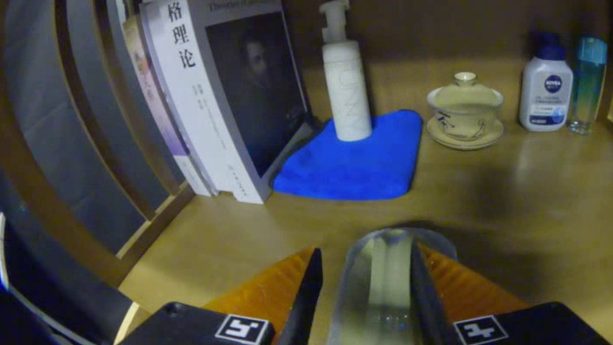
| true distance the wooden countertop at (572, 231) to the folded blue cloth at (351, 167) | 20 centimetres. |
| the wooden countertop at (572, 231) depth value | 13 centimetres. |
| the folded blue cloth at (351, 167) depth value | 25 centimetres. |
| the point at (451, 155) camera range | 26 centimetres. |
| the point at (416, 6) distance to camera | 24 centimetres. |
